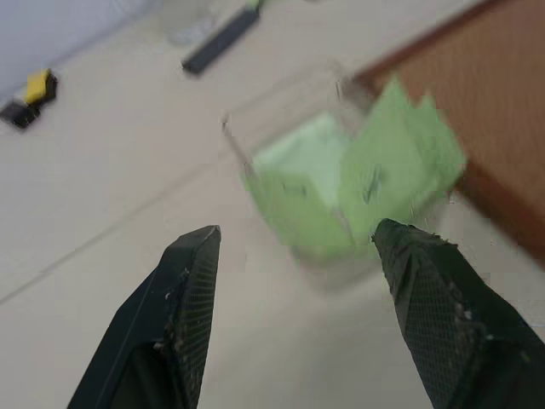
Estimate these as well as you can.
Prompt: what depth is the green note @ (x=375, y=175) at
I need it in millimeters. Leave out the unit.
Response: 212

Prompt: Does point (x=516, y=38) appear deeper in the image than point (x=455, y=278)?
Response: yes

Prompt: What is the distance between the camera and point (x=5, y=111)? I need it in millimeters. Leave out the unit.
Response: 480

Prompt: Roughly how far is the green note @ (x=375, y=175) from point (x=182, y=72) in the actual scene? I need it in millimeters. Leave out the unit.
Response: 323

